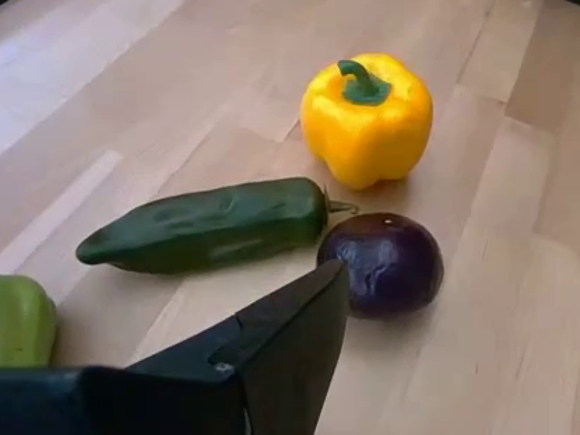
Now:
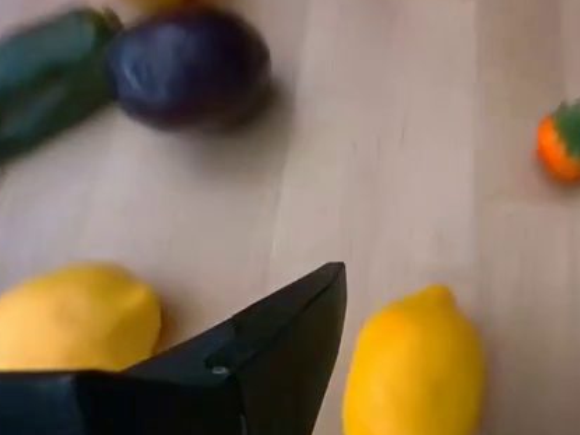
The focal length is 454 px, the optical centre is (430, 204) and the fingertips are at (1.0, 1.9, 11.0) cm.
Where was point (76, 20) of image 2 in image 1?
[304, 190]
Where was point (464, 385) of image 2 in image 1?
out of view
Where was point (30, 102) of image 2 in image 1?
[247, 240]
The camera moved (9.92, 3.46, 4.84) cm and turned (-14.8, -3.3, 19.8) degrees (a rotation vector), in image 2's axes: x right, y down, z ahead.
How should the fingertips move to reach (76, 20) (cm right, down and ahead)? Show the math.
Match in image 1: (304, 190)
Lens distortion: small
With the camera's turn undone = (304, 190) rotated by (14.8, 3.3, -19.8) degrees = (311, 113)
Shift in x = 311 − 76 = 235 px
Pixels from centre = 311 − 430 = -119 px
Depth = (focal length × move right − pixels from centre × move ahead) ÷ shift = (454 × 9.92 − (-119) × 4.84) ÷ 235 = (4503.68 − (-575.96)) ÷ 235 = 5079.64 ÷ 235 = 21.6 cm
Right of the camera ≈ -17.1 cm
Down from the camera ≈ -8.9 cm
From the fingertips = (right, down, depth) − fingertips = (-17.1, -8.9, 21.6) − (1.0, 1.9, 11.0) = (-18.1, -10.8, 10.6) cm
Would the fingertips close on that exact spot? no
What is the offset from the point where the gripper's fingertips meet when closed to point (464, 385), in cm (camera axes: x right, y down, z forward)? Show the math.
Match in image 1: out of view, so can't triangulate
Depth by eye ≈ 14.9 cm
Right of the camera = (x − centre x) × depth ÷ focal length = (464 − 430) × 14.9 ÷ 454 = 1.1 cm
Down from the camera = (y − centre y) × depth ÷ focal length = (385 − 204) × 14.9 ÷ 454 = 5.9 cm
From the fingertips = (right, down, depth) − fingertips = (1.1, 5.9, 14.9) − (1.0, 1.9, 11.0) = (0.1, 4.0, 3.9) cm
Would the fingertips close on that exact spot? no
